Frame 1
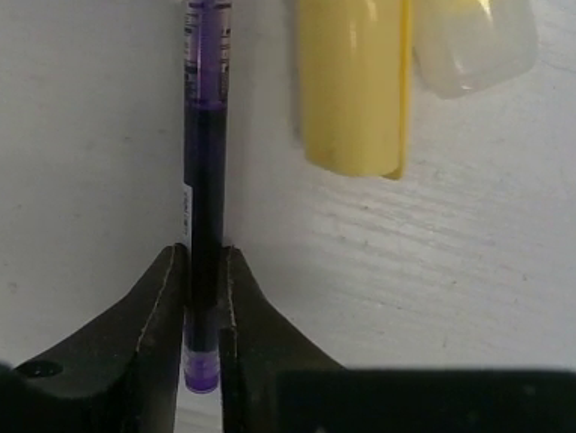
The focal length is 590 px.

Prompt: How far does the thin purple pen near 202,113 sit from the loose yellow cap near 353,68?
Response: 0.033 m

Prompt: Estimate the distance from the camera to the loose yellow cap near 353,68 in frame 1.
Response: 0.114 m

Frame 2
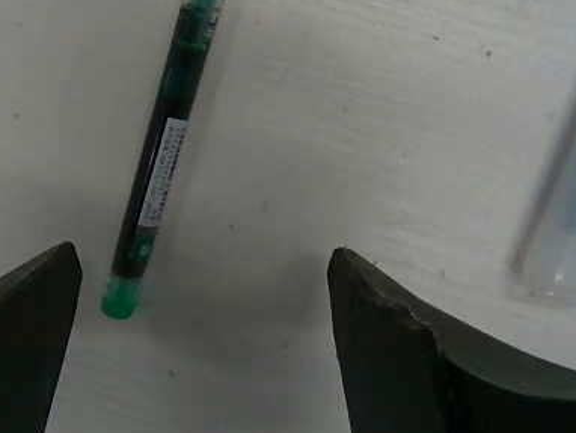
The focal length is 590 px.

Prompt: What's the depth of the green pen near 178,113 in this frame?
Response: 0.146 m

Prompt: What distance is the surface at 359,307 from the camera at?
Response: 0.124 m

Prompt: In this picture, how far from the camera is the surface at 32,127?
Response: 0.151 m

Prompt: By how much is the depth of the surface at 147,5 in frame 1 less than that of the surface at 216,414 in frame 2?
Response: 0.055 m

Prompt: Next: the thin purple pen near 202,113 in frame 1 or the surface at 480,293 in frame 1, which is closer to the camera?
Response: The thin purple pen near 202,113 in frame 1

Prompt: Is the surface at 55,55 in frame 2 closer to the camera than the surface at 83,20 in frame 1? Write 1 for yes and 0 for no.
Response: 0

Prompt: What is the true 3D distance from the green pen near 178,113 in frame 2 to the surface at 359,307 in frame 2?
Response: 0.065 m

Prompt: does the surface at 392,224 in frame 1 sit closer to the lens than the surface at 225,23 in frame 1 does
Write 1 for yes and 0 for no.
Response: 0

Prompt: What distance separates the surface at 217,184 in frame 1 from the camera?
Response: 0.133 m

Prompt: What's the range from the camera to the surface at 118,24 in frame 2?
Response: 0.145 m

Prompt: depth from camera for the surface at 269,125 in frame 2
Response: 0.155 m

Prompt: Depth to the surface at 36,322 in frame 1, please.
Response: 0.153 m

